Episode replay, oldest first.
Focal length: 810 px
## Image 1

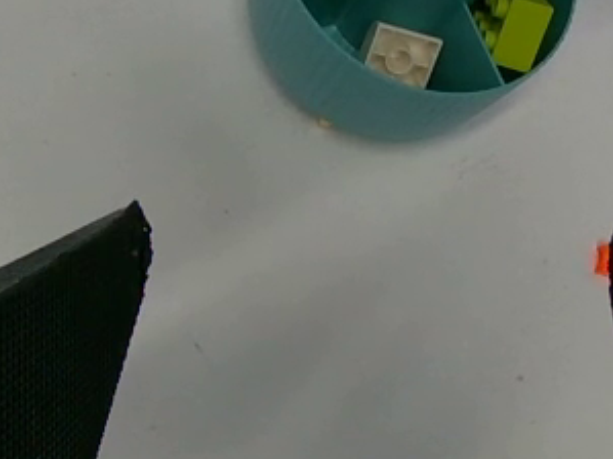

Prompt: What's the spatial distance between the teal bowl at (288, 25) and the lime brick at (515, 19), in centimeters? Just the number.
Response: 9.8

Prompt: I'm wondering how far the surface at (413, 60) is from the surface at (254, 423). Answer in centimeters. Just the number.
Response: 17.8

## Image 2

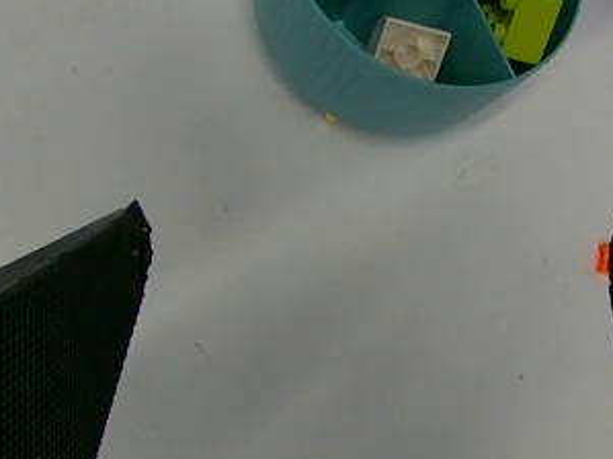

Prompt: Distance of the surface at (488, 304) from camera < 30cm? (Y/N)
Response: N

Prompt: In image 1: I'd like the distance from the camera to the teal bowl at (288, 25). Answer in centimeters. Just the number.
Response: 34.1

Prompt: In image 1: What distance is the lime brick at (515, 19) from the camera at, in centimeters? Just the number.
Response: 33.0

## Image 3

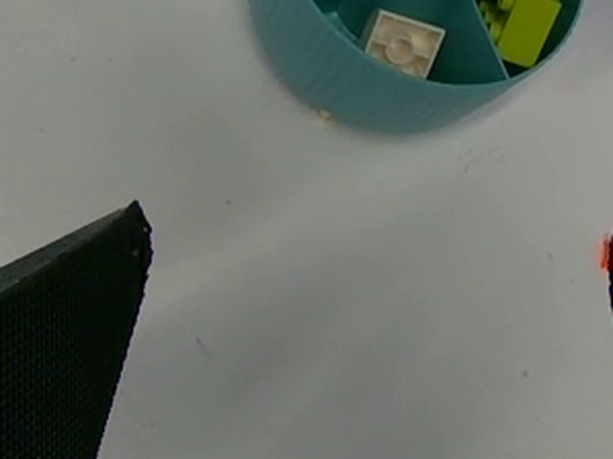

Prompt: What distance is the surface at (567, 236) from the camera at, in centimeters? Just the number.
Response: 42.9

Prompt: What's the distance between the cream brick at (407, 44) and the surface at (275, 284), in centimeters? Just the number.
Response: 12.7

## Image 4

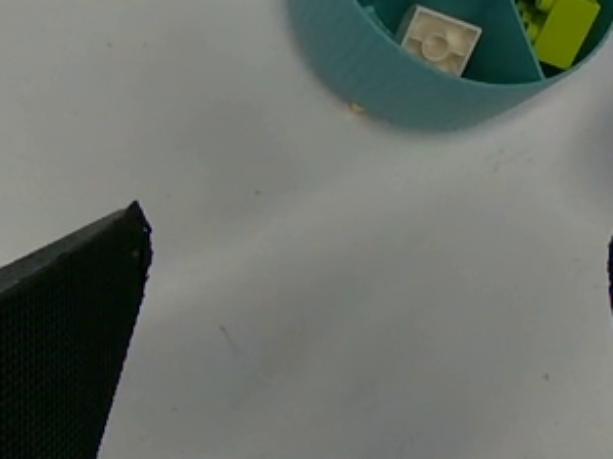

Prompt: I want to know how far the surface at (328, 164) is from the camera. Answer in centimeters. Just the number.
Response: 39.5

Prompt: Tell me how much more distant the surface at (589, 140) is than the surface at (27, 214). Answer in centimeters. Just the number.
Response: 7.5

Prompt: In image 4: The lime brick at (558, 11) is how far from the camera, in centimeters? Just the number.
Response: 31.8

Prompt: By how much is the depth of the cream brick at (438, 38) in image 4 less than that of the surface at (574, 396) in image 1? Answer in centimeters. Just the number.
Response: 7.1

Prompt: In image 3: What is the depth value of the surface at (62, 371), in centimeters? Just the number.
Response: 12.3

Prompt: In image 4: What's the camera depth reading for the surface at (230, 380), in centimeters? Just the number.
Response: 36.9

